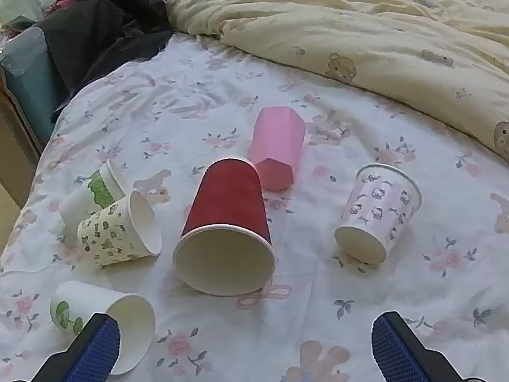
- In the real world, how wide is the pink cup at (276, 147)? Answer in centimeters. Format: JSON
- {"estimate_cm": 5.9}
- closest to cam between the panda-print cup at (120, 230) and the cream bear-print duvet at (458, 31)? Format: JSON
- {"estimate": "panda-print cup"}
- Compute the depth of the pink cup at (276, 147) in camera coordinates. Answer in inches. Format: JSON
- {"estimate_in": 15.2}
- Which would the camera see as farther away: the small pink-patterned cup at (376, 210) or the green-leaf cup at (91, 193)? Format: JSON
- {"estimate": "green-leaf cup"}
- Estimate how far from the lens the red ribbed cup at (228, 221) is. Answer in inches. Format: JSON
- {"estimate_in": 10.8}
